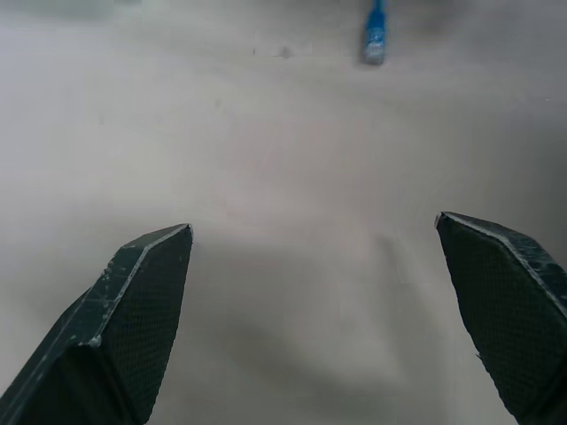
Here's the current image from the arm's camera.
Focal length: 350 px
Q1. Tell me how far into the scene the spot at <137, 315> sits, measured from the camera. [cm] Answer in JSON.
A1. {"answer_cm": 7}

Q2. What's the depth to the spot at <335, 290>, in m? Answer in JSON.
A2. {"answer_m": 0.11}

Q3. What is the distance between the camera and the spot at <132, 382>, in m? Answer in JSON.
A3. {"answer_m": 0.06}

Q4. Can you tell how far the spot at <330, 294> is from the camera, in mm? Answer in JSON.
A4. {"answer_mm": 113}

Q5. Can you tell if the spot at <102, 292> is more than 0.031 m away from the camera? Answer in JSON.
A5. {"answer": true}

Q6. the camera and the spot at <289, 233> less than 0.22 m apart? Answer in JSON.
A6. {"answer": true}

